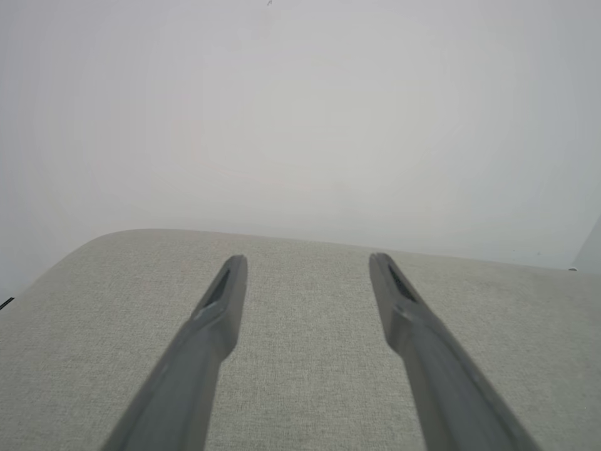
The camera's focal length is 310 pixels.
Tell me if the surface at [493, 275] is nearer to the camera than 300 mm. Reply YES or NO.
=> NO
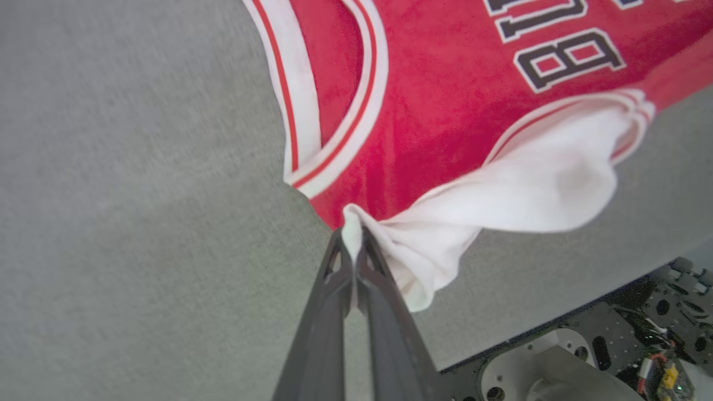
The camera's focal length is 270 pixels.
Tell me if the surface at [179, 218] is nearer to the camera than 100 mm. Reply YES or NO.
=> NO
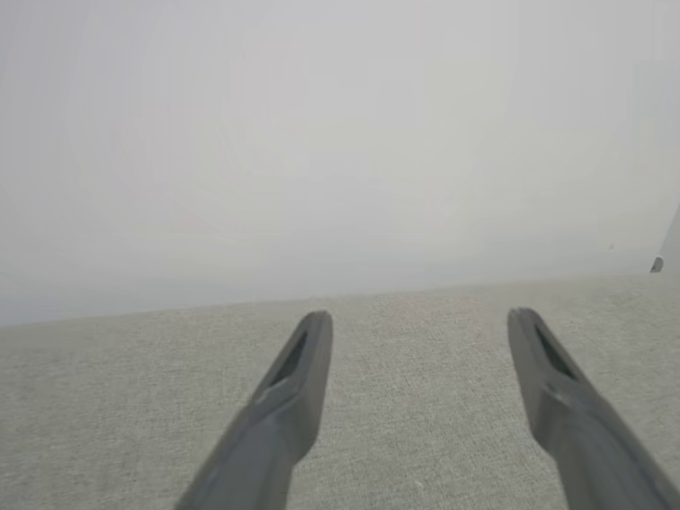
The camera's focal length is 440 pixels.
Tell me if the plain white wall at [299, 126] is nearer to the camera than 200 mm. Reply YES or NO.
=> NO
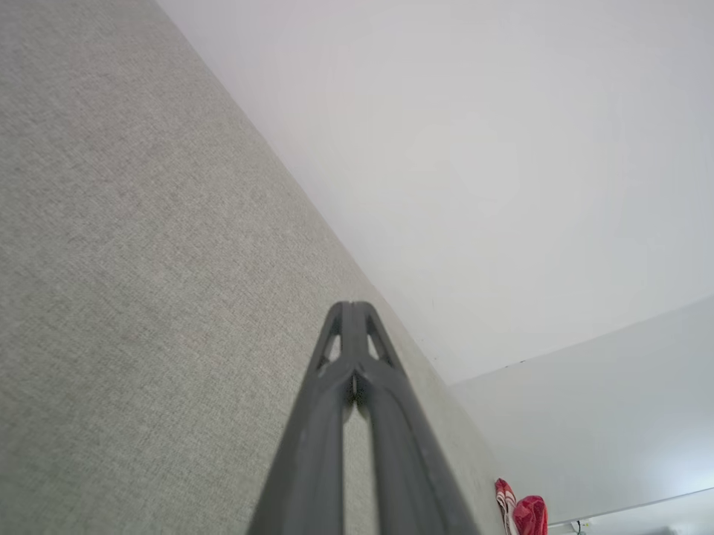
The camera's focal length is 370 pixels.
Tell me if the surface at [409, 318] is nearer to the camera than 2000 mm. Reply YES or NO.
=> YES
